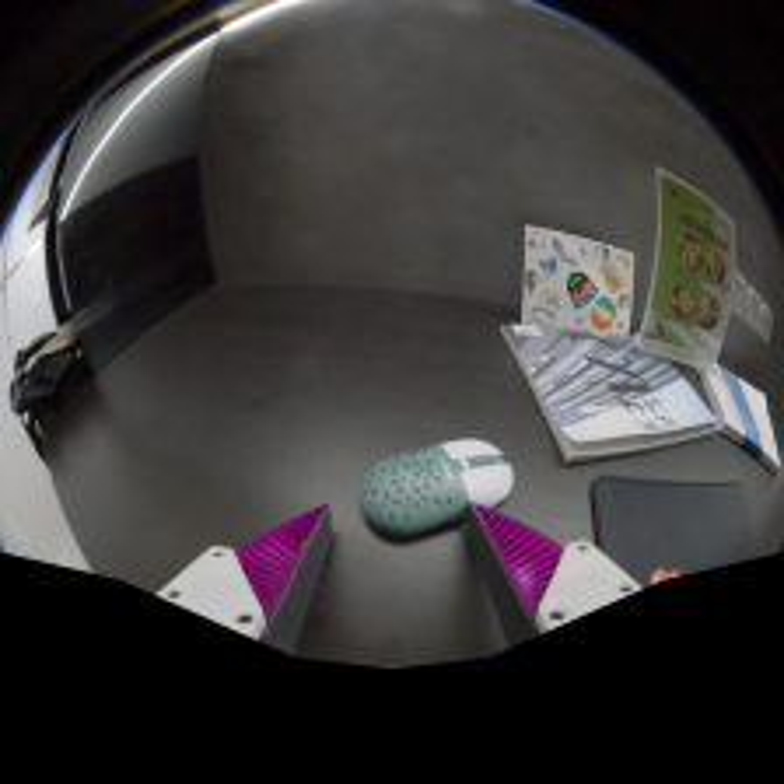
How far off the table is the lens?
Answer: 19.2 cm.
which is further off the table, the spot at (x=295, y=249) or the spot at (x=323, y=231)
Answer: The spot at (x=323, y=231).
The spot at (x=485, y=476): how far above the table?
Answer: 2.3 cm.
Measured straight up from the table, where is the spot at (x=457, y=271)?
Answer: 5.1 cm.
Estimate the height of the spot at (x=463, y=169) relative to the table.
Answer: 22.7 cm.
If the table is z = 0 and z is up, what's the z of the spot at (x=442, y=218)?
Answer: 13.9 cm.
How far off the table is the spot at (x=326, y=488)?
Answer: 0.0 cm.
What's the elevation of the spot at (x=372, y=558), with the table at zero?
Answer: 0.0 cm.
